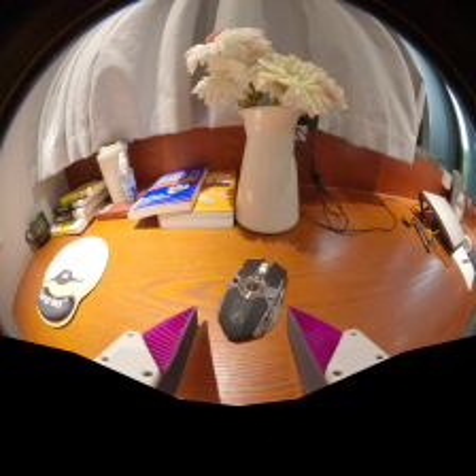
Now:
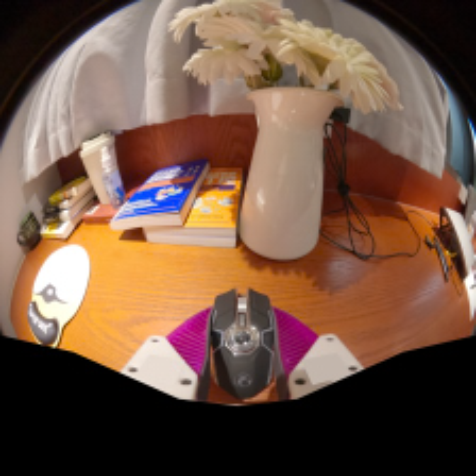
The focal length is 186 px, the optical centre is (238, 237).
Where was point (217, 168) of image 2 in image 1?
[215, 172]
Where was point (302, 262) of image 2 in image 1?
[287, 235]
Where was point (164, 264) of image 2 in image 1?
[177, 242]
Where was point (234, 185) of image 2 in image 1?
[230, 183]
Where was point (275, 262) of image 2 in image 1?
[264, 235]
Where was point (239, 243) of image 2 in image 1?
[235, 224]
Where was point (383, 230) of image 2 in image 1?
[358, 213]
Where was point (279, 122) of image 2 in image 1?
[260, 130]
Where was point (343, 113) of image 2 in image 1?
[310, 120]
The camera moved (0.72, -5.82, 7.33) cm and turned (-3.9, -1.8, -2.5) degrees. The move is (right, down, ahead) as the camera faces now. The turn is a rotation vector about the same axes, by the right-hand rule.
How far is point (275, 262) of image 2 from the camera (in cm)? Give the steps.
Match in image 1: (264, 235)
Lens distortion: small
With the camera's turn undone = (264, 235) rotated by (3.9, 1.8, 2.5) degrees = (270, 224)
Parallax in y = 224 - 262 = -38 px
Pixels from centre = 224 - 237 = -13 px
Depth = (focal length * move down - pixels from centre * move ahead) / parallax = (186 * (-5.82) - (-13) * 7.33) / (-38) = (-1082.52 - (-95.29)) / (-38) = -987.23 / (-38) = 26.0 cm
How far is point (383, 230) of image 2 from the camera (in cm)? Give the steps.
Match in image 1: (358, 213)
Lens distortion: too large to triangulate
Depth: about 30.9 cm
